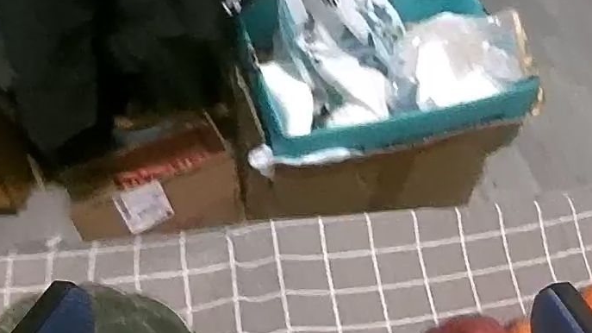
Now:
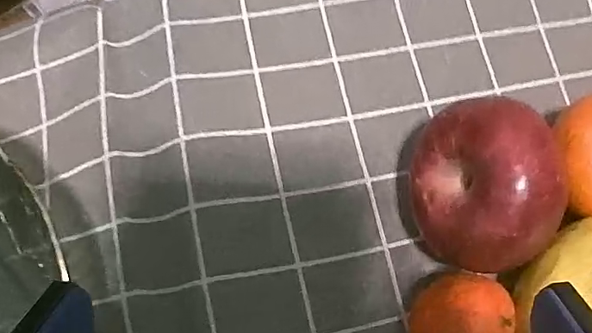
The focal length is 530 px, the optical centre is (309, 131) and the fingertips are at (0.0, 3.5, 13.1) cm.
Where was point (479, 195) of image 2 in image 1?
out of view
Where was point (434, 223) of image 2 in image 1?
out of view
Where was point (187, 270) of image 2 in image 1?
out of view
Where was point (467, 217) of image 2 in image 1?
out of view
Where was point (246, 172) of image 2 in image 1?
out of view
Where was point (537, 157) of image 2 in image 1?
out of view
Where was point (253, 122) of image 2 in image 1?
[331, 323]
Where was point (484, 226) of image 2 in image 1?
out of view
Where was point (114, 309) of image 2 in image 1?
out of view
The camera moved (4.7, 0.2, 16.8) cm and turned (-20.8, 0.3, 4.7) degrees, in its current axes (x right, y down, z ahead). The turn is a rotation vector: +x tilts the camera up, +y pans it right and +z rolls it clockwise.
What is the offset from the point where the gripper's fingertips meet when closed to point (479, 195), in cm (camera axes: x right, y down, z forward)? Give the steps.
Same point in image 1: out of view, so can't triangulate
Depth ≈ 18.8 cm
Right of the camera ≈ 6.3 cm
Down from the camera ≈ 2.3 cm
Offset = (right, down, depth) - fingertips = (6.3, 2.3, 18.8) - (0.0, 3.5, 13.1) = (6.3, -1.2, 5.7) cm
Would closing now pinch that exact spot? no
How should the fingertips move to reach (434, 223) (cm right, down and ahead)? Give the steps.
Same point in image 1: out of view, so can't triangulate
Depth ≈ 20.1 cm
Right of the camera ≈ 4.9 cm
Down from the camera ≈ 3.6 cm
Offset = (right, down, depth) - fingertips = (4.9, 3.6, 20.1) - (0.0, 3.5, 13.1) = (4.9, 0.1, 7.0) cm
Would closing now pinch that exact spot? no
